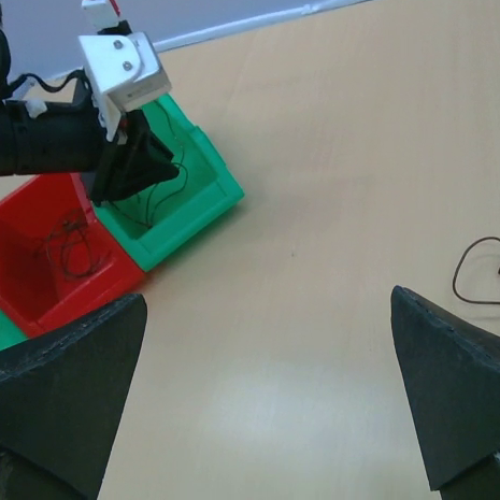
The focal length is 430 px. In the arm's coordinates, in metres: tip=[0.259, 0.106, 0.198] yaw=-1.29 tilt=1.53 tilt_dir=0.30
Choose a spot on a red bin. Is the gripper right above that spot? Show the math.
Red bin: at (58, 266)
Where the gripper would land: (378, 423)
Gap right in the image ≈ -0.339 m
Gap up in the image ≈ 0.205 m
Image right, in the arm's axes = (cos(yaw), sin(yaw)) = (cos(-1.29), sin(-1.29)) = (0.277, -0.961)
Image up, in the arm's axes = (-sin(yaw), cos(yaw)) = (0.961, 0.277)
Move = gap right · image right + gap up · image up = -0.339 · (0.277, -0.961) + 0.205 · (0.961, 0.277) = (0.103, 0.383) m
Goal = tip + move = (0.259, 0.106) + (0.103, 0.383) = (0.362, 0.489) m
Distance to move = √(0.103² + 0.383²) = 0.397 m
Lined up (within 0.02 m)? 0.397 ≥ 0.02, so no
